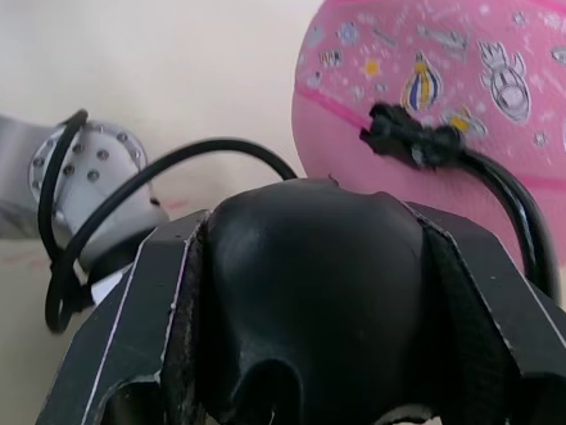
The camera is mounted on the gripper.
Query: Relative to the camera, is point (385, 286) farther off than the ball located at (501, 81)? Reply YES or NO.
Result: NO
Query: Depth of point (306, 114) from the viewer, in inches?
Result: about 9.9 inches
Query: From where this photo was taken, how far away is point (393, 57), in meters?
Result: about 0.211 meters
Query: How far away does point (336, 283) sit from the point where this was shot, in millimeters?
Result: about 70 millimeters
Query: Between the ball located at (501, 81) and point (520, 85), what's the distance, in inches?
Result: about 0.3 inches
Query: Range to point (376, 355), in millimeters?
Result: about 67 millimeters
